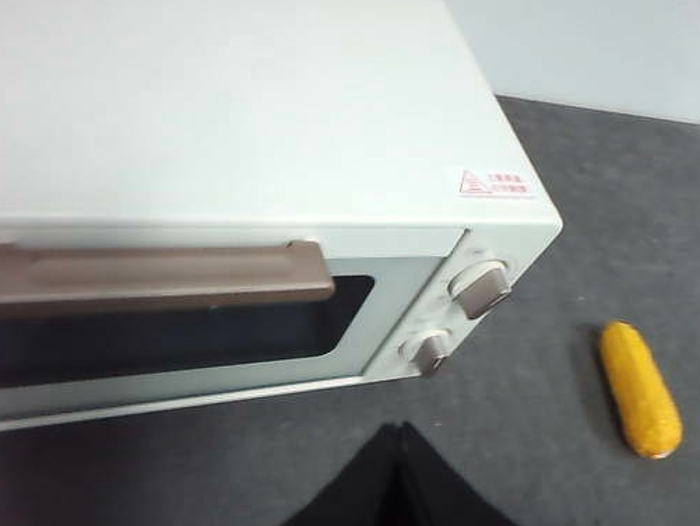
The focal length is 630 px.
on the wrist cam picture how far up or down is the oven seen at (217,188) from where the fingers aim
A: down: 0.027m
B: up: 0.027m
B
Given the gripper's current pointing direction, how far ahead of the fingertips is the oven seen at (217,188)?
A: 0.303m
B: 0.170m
B
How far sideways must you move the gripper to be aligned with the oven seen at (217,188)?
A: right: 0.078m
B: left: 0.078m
B
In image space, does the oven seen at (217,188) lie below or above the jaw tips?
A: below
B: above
B
